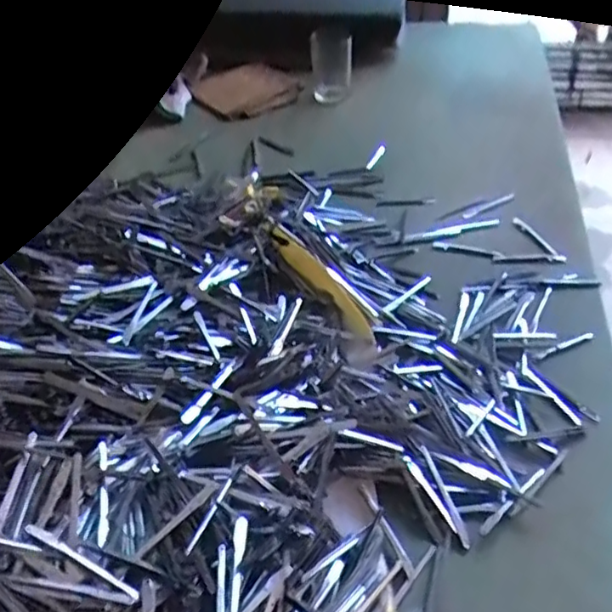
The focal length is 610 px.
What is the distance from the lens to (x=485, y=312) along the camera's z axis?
1.784ft

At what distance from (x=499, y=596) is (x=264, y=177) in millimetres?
540

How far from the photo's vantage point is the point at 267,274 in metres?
0.547

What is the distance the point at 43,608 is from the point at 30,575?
22 millimetres

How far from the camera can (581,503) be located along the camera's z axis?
409 millimetres

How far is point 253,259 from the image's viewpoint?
21.50 inches

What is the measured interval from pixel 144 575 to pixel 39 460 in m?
0.087

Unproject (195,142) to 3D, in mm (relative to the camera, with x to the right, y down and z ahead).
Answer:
(-155, -229, 861)

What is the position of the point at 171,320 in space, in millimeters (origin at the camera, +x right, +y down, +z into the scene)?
(-106, 12, 482)

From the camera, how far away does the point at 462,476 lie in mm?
419

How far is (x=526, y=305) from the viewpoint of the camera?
55.4 centimetres

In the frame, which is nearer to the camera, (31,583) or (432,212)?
(31,583)

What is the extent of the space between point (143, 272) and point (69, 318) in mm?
87

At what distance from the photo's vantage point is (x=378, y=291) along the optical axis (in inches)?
22.72

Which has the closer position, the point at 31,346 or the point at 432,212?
the point at 31,346

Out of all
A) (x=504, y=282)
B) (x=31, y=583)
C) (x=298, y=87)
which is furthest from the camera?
(x=298, y=87)

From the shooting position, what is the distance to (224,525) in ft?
1.098

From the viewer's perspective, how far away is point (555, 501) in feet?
1.346

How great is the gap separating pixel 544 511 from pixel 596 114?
2316 mm

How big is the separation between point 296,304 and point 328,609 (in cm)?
23.2

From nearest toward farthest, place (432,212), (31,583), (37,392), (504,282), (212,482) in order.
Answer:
1. (31,583)
2. (212,482)
3. (37,392)
4. (504,282)
5. (432,212)

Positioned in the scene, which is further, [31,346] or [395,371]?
[395,371]

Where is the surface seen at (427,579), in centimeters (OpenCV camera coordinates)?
(7.5, 16.8, 37.7)
